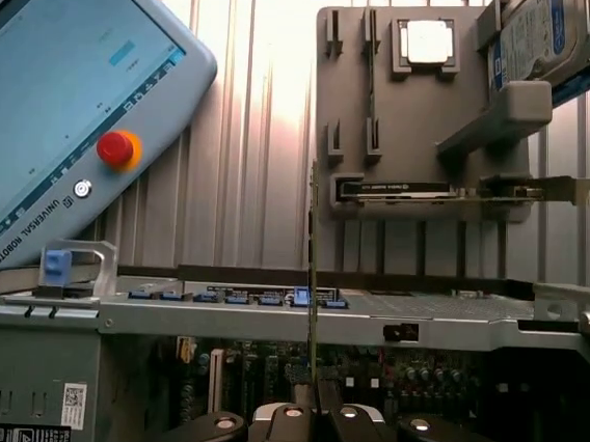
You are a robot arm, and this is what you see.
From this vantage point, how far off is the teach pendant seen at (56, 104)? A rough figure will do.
About 38 centimeters

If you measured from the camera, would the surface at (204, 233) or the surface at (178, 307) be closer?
The surface at (178, 307)

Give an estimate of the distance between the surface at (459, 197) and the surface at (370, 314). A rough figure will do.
About 15 centimeters

